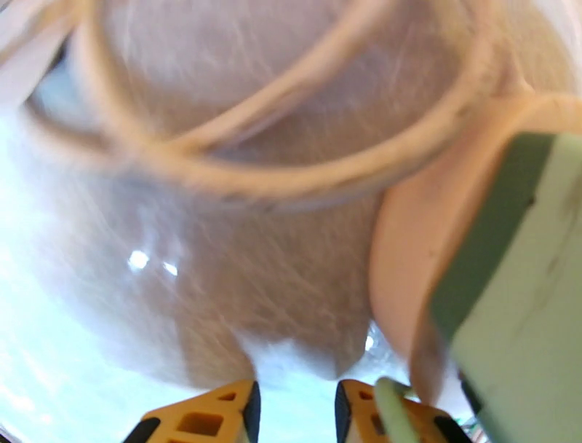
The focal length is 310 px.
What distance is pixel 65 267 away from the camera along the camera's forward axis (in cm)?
7.3

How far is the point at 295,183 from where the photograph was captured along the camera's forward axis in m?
0.072

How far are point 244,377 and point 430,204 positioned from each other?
0.250 ft

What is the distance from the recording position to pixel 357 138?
7.0 centimetres

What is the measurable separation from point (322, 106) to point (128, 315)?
0.079 meters

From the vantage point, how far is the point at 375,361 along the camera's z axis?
0.096m

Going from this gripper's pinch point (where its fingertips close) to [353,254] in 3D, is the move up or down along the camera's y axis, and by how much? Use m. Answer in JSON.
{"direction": "up", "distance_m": 0.043}

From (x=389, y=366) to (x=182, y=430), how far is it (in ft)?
0.237

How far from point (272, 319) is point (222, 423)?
0.033 meters

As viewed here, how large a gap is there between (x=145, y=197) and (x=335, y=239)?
1.95 inches

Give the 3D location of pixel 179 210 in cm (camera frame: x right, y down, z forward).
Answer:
(-2.8, -0.6, 7.1)

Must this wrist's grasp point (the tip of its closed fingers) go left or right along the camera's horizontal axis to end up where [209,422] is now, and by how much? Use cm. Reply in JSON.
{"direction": "left", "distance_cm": 2.5}

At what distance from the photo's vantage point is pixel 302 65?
0.063m

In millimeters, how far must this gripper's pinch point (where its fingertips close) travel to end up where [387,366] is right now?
32

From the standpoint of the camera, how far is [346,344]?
91 millimetres

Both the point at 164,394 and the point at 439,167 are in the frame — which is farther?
the point at 164,394

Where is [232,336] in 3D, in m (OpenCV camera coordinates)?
(-0.018, 0.030, 0.086)

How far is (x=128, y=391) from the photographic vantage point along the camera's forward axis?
0.300ft

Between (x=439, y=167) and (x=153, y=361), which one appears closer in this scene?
(x=439, y=167)

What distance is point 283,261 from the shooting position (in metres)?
0.079

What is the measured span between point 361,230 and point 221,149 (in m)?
0.040

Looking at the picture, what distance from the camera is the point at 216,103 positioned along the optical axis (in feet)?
0.209

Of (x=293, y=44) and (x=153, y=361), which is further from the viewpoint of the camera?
(x=153, y=361)

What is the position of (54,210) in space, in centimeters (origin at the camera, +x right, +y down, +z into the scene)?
(-6.8, -0.7, 6.6)

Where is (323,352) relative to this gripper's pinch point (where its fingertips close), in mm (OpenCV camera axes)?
(7, -11, 1)
